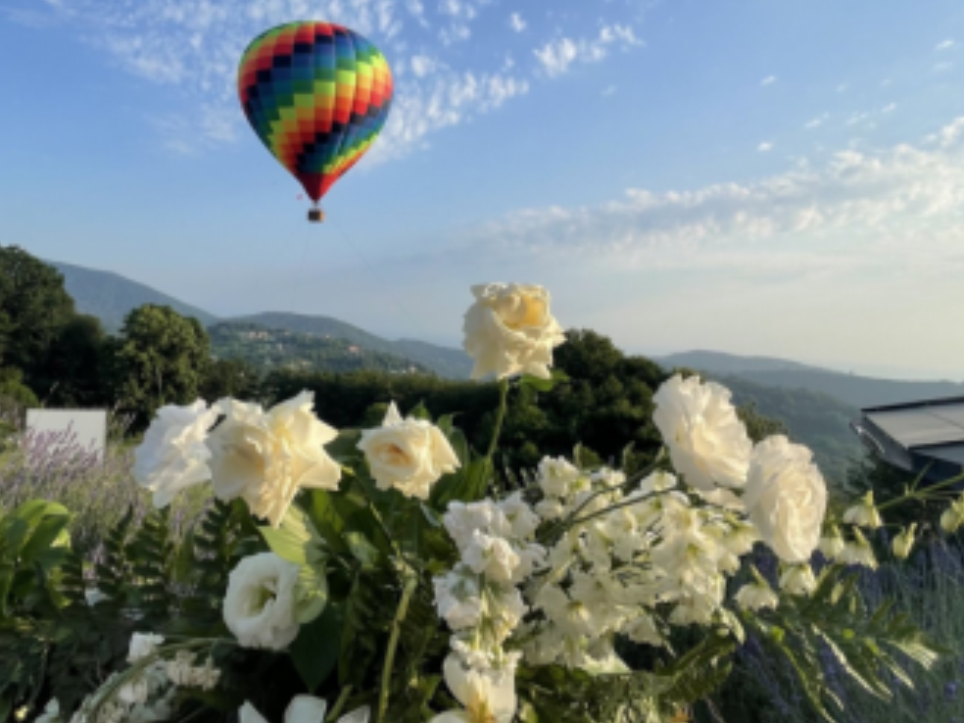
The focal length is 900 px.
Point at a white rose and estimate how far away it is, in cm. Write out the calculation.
Pixel: (271, 454)
Opposite edges: (210, 465), (336, 436)
Size in pixels = √((336 − 210)² + (465 − 436)²) = 129 px
Real size ≈ 10.5 cm
Depth = focal length × real size ÷ size in pixels = 900 × 10.5 ÷ 129 = 73.3 cm
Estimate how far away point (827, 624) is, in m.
0.761
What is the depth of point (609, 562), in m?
0.756
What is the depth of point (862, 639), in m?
0.758
